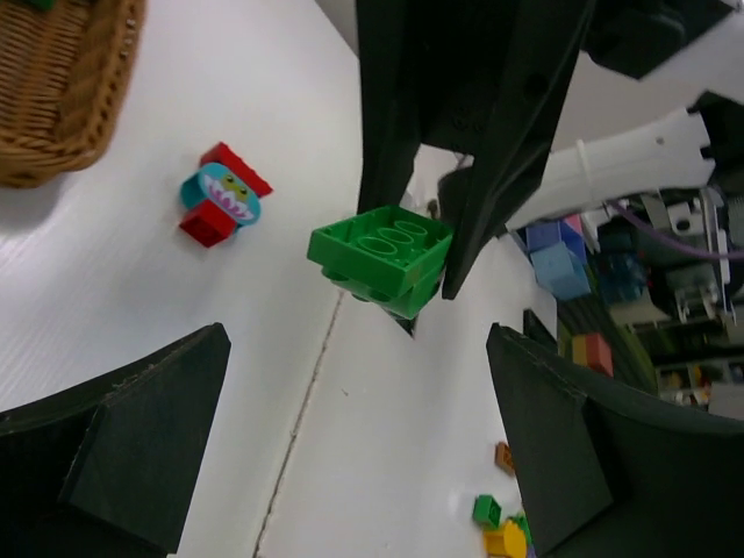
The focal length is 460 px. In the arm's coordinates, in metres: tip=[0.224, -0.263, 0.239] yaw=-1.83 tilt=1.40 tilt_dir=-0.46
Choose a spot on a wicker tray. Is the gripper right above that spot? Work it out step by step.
Wicker tray: at (65, 55)
Where the gripper would land: (96, 414)
Error right in the image ≈ -0.083 m
Error up in the image ≈ 0.243 m
Image right, in the arm's axes = (cos(yaw), sin(yaw)) = (cos(-1.83), sin(-1.83)) = (-0.256, -0.967)
Image up, in the arm's axes = (-sin(yaw), cos(yaw)) = (0.967, -0.256)
Move = error right × image right + error up × image up = -0.083 × (-0.256, -0.967) + 0.243 × (0.967, -0.256) = (0.256, 0.018) m
Target = tip + move = (0.224, -0.263) + (0.256, 0.018) = (0.480, -0.245) m
Distance to move = √(0.256² + 0.018²) = 0.257 m
Lined up (within 0.02 m)? 0.257 ≥ 0.02, so no
